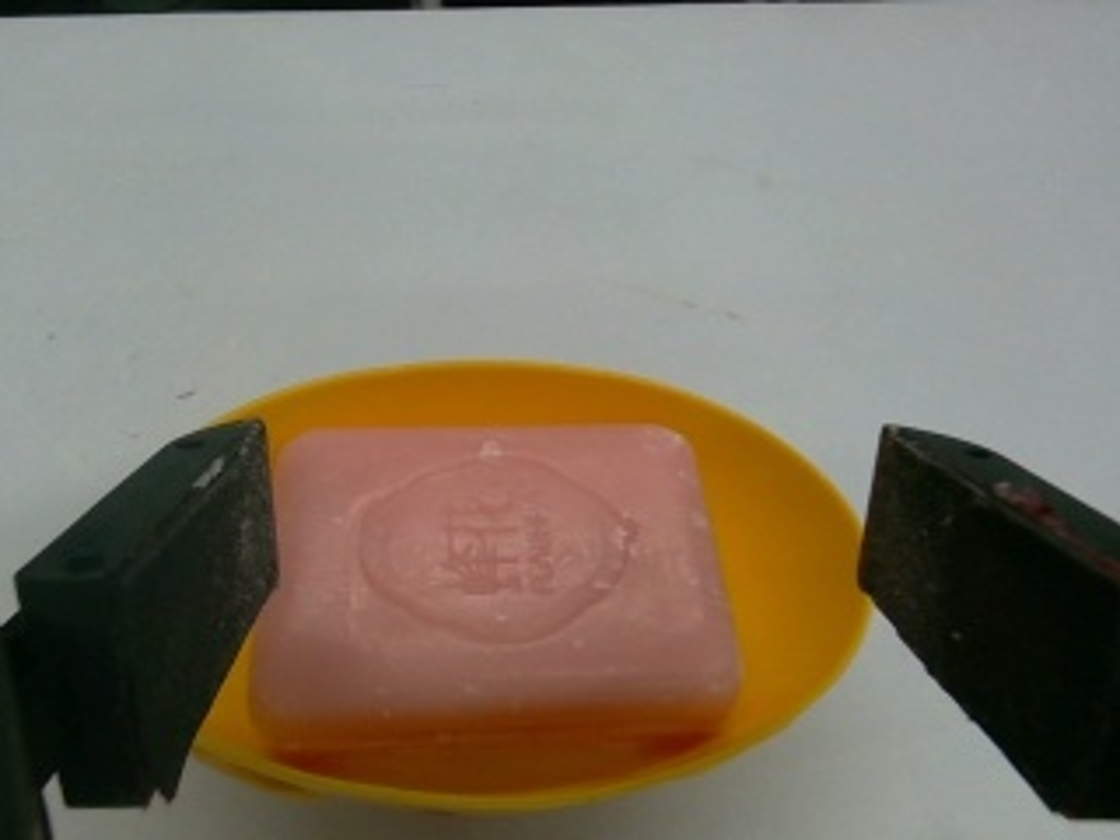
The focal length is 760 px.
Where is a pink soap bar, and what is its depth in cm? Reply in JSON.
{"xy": [495, 610], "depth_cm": 11.9}
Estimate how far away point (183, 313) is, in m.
0.22
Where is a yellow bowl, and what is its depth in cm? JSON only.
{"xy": [785, 523], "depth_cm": 14.2}
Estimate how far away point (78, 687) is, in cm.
6.4
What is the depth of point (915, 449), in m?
0.09
